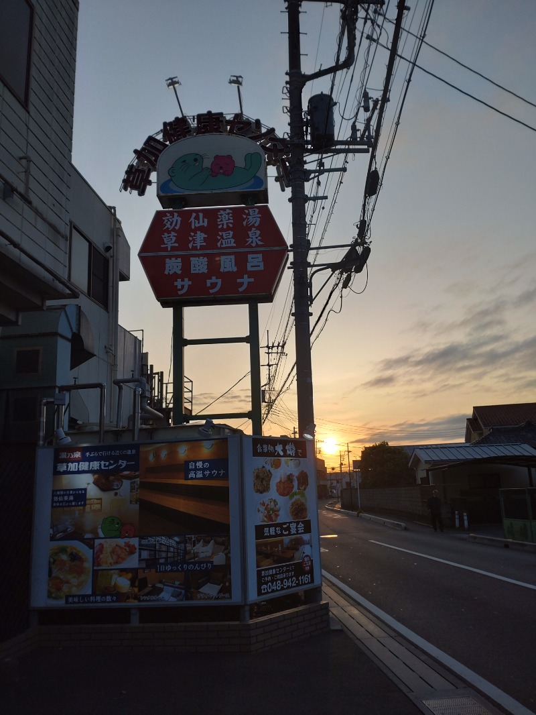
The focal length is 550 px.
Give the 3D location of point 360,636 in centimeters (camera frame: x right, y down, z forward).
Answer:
(119, 359, 705)

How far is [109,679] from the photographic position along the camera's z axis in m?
5.62

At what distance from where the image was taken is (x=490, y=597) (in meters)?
9.46

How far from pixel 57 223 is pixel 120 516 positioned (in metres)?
5.18

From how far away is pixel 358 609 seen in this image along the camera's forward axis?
8.85 m

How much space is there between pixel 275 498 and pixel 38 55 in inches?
318

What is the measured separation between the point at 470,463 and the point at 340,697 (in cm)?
1961

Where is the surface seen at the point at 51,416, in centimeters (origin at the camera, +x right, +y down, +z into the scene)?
(-324, 88, 820)

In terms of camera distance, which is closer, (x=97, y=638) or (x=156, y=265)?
(x=97, y=638)

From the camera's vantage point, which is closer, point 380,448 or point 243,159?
point 243,159

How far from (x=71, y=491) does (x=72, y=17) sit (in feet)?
29.5

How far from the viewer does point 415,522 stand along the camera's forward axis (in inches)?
1174

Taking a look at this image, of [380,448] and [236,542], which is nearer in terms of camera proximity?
[236,542]

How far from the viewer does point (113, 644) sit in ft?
21.7

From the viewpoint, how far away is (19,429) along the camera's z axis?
1123 centimetres

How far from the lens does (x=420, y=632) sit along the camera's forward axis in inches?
291

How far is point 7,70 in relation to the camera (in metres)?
8.15

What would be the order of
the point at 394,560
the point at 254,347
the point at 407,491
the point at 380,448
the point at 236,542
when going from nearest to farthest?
the point at 236,542 < the point at 254,347 < the point at 394,560 < the point at 407,491 < the point at 380,448

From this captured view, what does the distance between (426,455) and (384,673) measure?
31594mm

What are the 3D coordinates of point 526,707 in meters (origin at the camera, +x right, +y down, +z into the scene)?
(2.25, 3.04, 4.77)

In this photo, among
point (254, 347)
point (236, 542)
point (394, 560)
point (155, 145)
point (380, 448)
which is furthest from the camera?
point (380, 448)

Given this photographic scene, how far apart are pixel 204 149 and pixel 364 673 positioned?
927 cm

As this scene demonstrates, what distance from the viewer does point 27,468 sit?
7.16 metres
